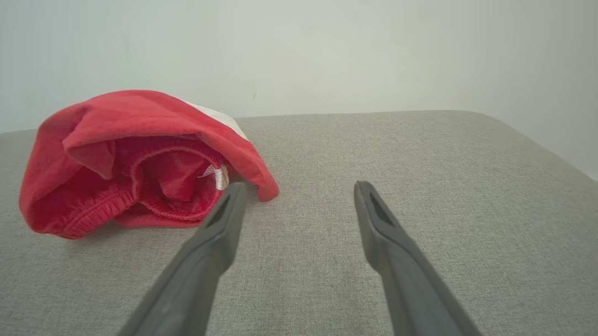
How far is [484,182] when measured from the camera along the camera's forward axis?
27.4cm

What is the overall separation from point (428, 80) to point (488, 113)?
0.583ft

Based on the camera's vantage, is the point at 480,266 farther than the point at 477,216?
No

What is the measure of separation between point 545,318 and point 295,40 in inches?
23.39

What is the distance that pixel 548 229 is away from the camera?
0.215 meters

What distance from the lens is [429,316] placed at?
0.058 meters

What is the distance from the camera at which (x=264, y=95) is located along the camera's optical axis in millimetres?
648

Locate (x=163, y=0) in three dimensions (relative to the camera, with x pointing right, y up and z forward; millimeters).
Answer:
(-277, 342, 570)

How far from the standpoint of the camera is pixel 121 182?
0.737ft

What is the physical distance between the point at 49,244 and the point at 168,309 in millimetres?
265

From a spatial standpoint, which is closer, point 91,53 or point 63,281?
point 63,281

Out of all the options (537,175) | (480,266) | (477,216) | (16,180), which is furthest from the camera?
(16,180)

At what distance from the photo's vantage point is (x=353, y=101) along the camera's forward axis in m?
0.643

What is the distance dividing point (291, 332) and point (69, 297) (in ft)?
0.565

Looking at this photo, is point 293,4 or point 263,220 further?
point 293,4

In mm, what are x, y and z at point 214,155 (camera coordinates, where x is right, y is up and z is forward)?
(-68, 10, 220)

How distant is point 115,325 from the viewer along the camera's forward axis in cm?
17.9

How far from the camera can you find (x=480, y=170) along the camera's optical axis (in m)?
0.294

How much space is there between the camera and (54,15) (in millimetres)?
591

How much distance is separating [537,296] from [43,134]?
0.359 metres

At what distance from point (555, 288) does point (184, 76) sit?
71.0cm

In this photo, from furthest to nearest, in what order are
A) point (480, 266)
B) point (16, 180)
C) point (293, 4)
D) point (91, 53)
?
point (91, 53) > point (293, 4) > point (16, 180) > point (480, 266)

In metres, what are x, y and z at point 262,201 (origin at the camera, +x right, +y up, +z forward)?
(-0.035, -0.032, 0.264)
